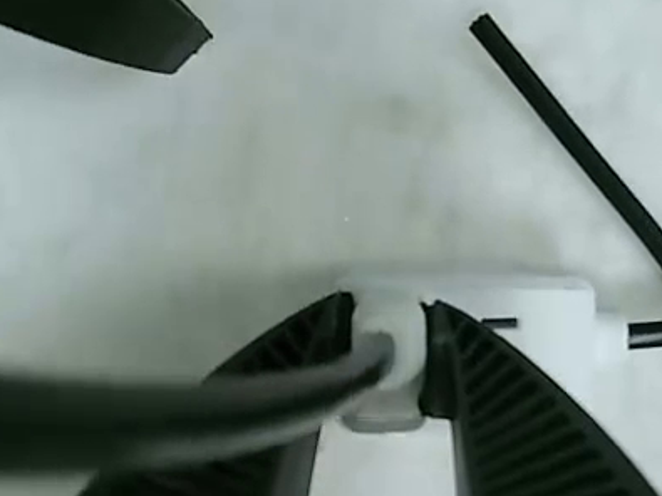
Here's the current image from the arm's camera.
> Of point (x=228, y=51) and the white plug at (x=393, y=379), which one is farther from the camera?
point (x=228, y=51)
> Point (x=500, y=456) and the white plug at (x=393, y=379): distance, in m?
0.035
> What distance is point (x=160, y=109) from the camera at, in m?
0.167
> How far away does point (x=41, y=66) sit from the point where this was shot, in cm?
17.1
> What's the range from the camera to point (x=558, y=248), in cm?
15.6
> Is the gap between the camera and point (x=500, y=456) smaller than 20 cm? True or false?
True
